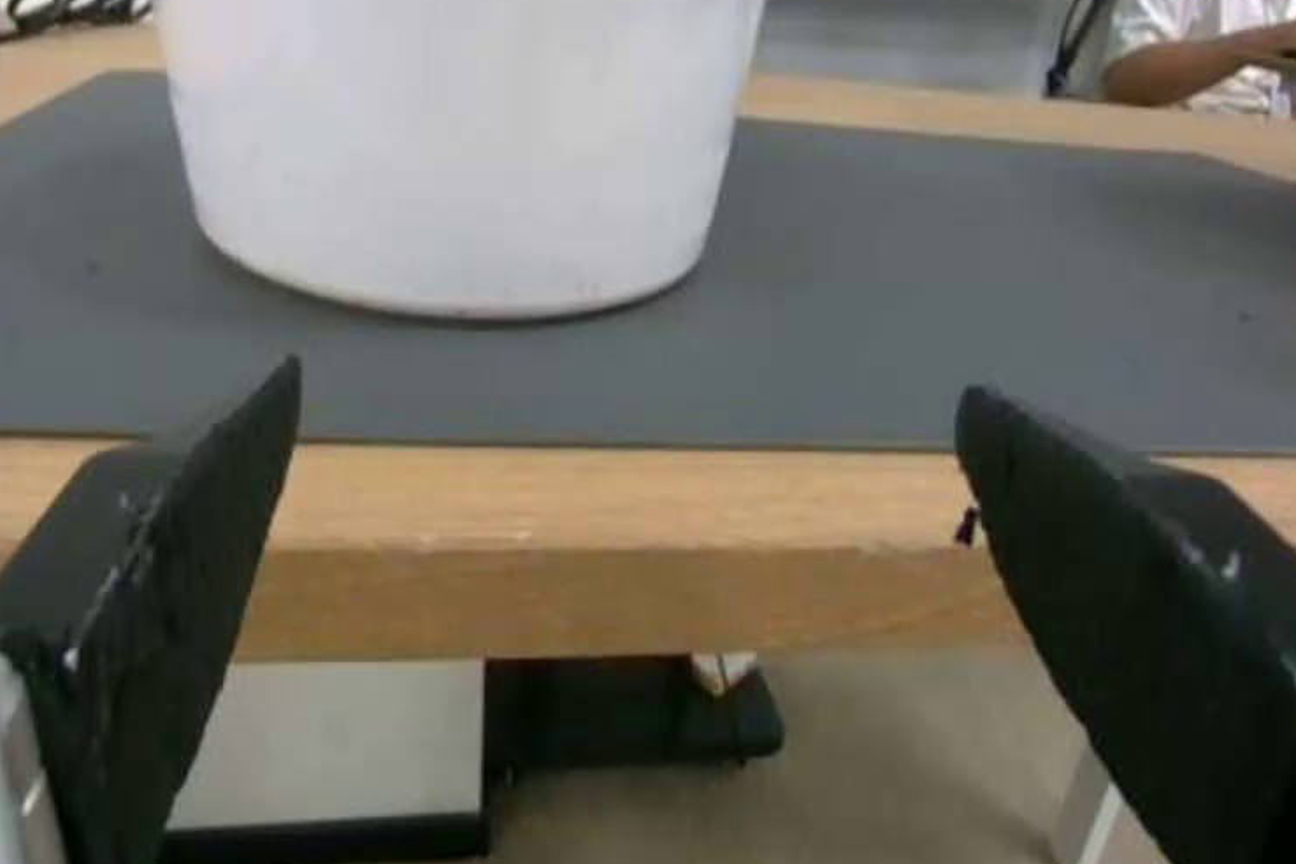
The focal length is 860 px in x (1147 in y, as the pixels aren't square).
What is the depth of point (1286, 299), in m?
0.391
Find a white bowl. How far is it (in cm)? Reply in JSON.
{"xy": [457, 90], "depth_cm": 23.8}
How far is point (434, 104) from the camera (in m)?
0.240
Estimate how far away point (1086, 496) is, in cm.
9.6
